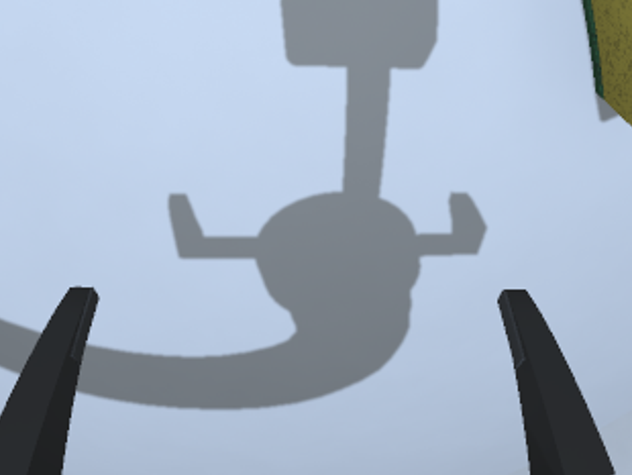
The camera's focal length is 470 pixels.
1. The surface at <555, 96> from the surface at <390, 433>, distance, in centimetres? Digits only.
29.9
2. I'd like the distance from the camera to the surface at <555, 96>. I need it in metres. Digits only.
0.161
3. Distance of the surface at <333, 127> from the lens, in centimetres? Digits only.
16.6
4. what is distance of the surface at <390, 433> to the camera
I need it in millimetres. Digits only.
364
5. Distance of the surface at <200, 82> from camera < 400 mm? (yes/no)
Yes
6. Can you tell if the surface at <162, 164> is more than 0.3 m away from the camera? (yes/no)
No
